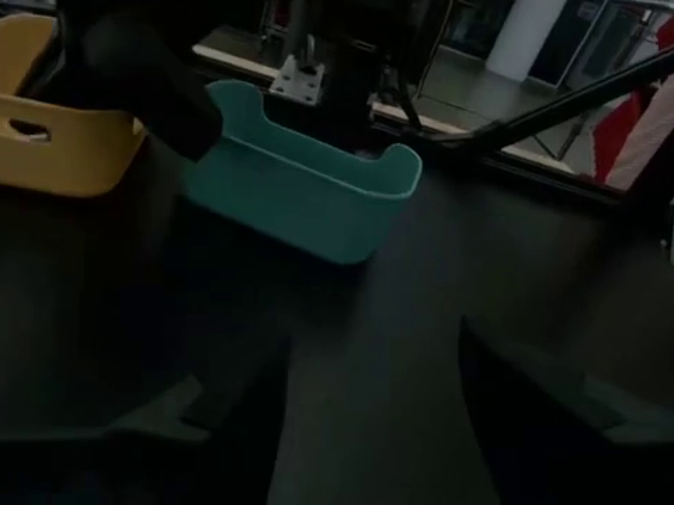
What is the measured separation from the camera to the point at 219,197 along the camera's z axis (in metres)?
0.28

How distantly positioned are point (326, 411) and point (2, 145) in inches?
8.38

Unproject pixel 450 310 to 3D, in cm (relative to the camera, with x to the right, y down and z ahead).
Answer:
(7.2, 3.7, 29.0)

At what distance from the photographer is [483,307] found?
1.000ft

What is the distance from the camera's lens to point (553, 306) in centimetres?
33.5

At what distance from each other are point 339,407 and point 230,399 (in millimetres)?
147

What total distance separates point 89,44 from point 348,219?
151 millimetres

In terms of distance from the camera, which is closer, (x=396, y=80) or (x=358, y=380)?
(x=358, y=380)

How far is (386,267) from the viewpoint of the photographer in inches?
12.18

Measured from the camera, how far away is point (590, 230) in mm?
481

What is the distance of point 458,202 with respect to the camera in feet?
1.44

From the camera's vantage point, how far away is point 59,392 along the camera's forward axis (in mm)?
170

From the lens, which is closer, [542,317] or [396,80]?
[542,317]

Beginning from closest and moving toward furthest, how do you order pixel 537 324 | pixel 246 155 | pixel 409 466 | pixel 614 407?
pixel 614 407
pixel 409 466
pixel 246 155
pixel 537 324

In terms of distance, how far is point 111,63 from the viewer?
17.8 cm

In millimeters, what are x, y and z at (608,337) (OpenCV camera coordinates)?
(192, 60, 324)

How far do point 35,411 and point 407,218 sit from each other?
0.945ft

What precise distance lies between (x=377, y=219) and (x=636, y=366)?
20.3 centimetres

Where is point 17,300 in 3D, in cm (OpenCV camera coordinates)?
(-14.2, 2.2, 19.7)

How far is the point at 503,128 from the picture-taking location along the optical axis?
1.634 ft

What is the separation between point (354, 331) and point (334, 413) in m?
0.06

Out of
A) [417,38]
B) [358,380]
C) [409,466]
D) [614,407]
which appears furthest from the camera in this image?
[417,38]
